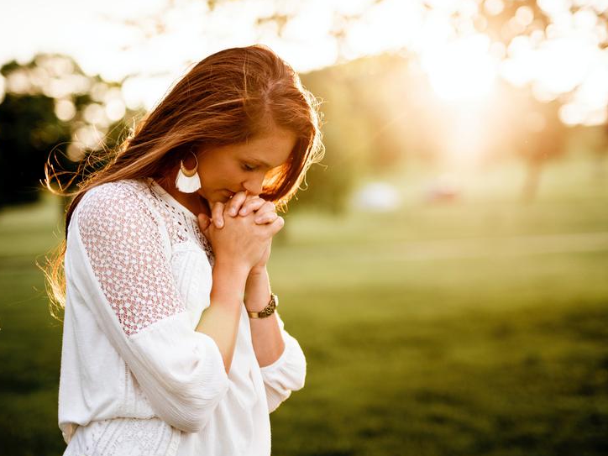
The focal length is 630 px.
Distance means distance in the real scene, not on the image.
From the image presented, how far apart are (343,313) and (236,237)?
1149cm

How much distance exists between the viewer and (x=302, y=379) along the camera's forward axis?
237 centimetres

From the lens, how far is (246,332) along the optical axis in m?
2.12

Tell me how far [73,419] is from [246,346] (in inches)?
21.9

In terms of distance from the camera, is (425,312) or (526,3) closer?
(526,3)

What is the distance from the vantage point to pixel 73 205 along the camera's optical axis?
6.49ft

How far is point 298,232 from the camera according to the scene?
138ft

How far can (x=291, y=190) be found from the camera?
254 cm

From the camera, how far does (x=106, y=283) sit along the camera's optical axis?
1.72m

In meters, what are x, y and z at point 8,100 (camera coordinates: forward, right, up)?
(33.76, -15.56, 6.75)

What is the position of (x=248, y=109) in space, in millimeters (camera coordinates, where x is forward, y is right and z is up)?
(2061, -182, 388)

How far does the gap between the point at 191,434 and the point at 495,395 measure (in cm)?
615

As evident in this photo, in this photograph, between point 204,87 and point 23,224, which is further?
point 23,224

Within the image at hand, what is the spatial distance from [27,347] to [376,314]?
21.4 feet

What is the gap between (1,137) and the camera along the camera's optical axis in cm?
3432

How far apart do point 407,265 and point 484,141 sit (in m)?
34.5

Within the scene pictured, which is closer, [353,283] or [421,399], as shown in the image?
[421,399]

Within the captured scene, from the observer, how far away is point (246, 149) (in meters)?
2.11

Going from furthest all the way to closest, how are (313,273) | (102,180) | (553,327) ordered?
(313,273)
(553,327)
(102,180)

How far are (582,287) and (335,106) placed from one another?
1414 centimetres

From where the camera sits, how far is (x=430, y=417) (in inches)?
262

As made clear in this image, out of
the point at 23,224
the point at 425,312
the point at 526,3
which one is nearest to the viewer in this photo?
the point at 526,3

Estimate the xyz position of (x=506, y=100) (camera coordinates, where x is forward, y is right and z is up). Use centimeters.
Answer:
(1136, 373, 234)
